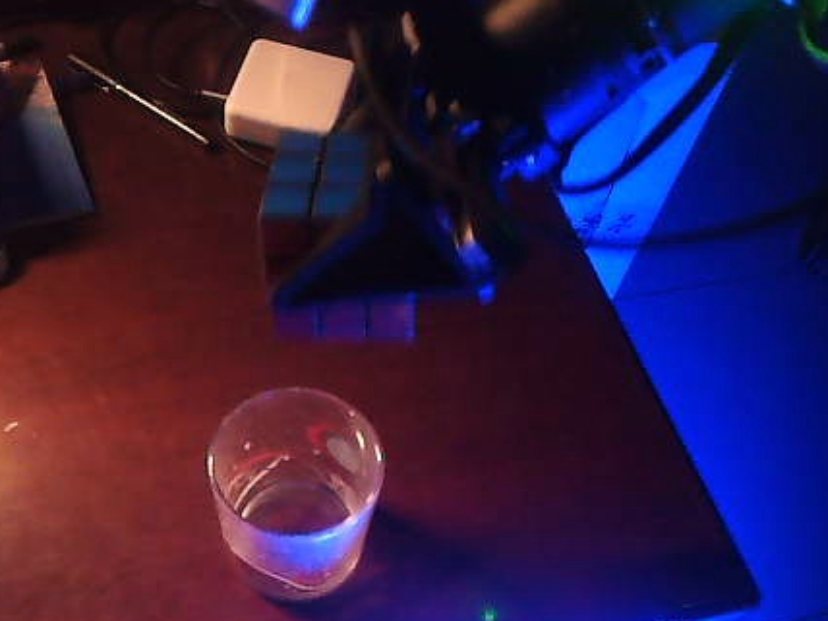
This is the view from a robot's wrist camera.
[request] Quick check: the cup at x=296, y=457 wider than 50 mm? True or false?
[reply] true
[request] Quick one: depth of the cup at x=296, y=457?
[reply] approximately 455 mm
